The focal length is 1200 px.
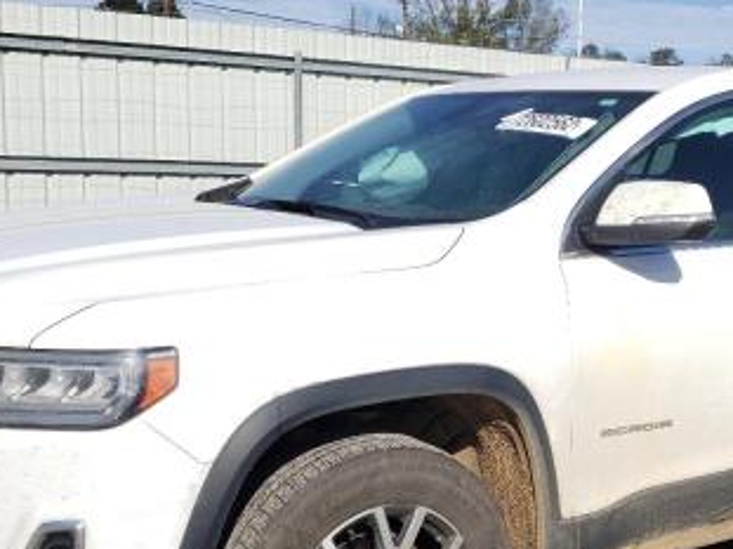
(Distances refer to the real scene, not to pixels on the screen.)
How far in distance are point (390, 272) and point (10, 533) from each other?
1.07m

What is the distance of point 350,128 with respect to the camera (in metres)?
4.62

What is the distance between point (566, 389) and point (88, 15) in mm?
9447

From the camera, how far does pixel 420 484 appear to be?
2.95 meters

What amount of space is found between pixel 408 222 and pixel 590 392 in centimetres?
69

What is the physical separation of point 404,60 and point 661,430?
10756 mm

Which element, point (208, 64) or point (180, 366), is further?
point (208, 64)

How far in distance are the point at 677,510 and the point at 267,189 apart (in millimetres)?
1751

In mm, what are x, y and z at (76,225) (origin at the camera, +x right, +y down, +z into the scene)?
(-805, -133, 3469)

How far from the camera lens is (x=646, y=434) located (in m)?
3.40

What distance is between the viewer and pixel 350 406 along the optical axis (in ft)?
9.41

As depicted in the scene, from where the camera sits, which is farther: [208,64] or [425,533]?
[208,64]

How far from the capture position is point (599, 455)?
332 cm

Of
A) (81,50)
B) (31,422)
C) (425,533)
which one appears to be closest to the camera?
(31,422)

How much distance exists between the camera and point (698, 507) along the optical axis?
360cm

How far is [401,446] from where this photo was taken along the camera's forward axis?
9.79 feet

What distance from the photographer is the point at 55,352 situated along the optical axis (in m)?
2.61

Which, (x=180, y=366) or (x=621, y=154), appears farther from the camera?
(x=621, y=154)

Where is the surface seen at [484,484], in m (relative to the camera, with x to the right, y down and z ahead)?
(0.31, 0.56, 3.16)

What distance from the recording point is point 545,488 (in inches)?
128

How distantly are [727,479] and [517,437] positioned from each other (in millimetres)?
838

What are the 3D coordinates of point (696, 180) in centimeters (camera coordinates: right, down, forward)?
(105, -30, 379)

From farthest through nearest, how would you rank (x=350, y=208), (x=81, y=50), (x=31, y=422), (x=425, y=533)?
(x=81, y=50) → (x=350, y=208) → (x=425, y=533) → (x=31, y=422)
